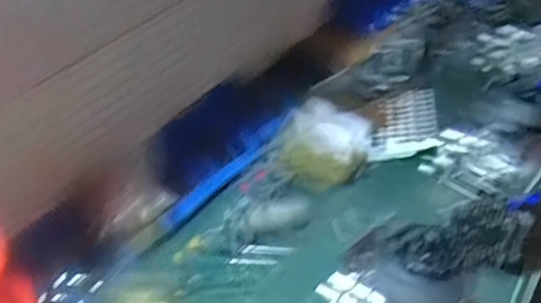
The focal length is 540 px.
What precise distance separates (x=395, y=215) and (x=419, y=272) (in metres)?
0.480

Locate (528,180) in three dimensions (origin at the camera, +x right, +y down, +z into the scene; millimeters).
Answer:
(384, 43, 810)

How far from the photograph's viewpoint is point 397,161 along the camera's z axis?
1130 millimetres

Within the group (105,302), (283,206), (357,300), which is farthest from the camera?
(283,206)

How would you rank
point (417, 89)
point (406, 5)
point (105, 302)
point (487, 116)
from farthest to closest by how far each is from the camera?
1. point (406, 5)
2. point (417, 89)
3. point (105, 302)
4. point (487, 116)

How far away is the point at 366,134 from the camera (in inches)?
44.66

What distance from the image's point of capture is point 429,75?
1.307 m

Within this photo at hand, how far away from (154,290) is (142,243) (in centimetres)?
8.4

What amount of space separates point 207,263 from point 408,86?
2.212ft

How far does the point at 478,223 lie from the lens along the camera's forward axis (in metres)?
0.861

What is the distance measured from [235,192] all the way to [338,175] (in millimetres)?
223

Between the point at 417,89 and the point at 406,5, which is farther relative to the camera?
the point at 406,5

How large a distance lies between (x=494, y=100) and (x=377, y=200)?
36.1cm

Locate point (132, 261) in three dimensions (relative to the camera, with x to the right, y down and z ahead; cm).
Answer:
(-23.4, 18.6, 92.1)

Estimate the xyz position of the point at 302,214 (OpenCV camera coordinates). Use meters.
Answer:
(0.060, 0.119, 1.033)

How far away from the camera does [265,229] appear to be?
983mm

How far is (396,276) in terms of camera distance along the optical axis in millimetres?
539

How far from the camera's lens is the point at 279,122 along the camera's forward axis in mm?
1128

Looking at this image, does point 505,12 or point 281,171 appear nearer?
point 281,171

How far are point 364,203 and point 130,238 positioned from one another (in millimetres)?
452

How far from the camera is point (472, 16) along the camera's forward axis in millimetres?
1623

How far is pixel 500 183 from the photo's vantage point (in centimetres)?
81.2

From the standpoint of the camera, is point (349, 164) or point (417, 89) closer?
point (349, 164)
